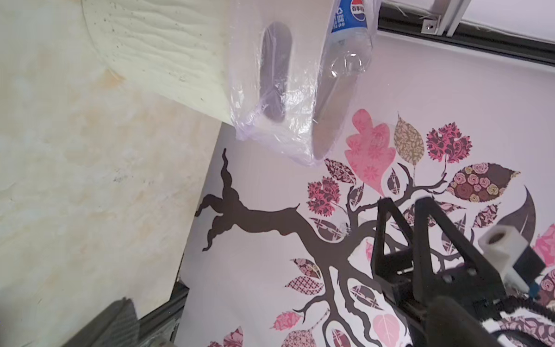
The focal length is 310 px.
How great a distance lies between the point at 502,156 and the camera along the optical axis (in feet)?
2.039

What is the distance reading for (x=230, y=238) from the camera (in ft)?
2.650

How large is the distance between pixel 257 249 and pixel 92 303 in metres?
0.358

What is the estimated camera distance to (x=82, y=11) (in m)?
0.348

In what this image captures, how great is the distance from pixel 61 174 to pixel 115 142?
0.083 meters

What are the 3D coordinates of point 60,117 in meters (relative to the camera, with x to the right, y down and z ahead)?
(-0.262, -0.065, 0.371)

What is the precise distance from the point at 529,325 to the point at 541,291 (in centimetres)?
6.6

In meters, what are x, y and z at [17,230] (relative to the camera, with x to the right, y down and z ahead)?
(-0.306, 0.060, 0.375)

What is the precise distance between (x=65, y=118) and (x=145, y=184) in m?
0.196

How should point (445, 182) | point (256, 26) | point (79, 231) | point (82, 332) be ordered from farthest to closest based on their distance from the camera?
point (445, 182) > point (79, 231) > point (256, 26) > point (82, 332)

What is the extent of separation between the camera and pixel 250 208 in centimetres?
79.0

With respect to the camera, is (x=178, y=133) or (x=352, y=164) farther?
(x=352, y=164)

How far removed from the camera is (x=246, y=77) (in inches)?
10.77

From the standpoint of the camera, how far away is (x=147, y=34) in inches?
12.42

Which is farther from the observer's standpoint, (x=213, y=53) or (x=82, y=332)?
(x=213, y=53)

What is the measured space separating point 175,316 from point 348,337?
42.6 centimetres

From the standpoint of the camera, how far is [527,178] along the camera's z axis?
0.610 meters

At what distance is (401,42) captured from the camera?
2.212 feet

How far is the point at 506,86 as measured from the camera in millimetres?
617

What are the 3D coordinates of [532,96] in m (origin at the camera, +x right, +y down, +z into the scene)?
(0.509, -0.146, 0.604)

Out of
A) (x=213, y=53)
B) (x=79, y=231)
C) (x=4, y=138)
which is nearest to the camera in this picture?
(x=213, y=53)

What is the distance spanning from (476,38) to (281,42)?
0.567 m

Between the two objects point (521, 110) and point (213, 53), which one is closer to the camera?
point (213, 53)
